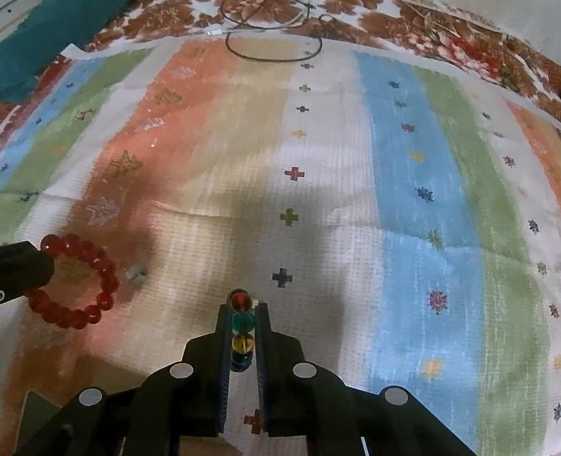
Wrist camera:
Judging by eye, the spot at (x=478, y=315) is 216 mm from the camera.
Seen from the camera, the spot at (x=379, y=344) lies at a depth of 204 mm.
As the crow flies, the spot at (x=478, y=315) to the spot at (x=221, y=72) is 447 mm.
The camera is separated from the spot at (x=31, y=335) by 179 mm.
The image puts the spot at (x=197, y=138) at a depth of 318 mm.
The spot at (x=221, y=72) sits 396 mm from the camera.
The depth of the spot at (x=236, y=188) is 281 mm.
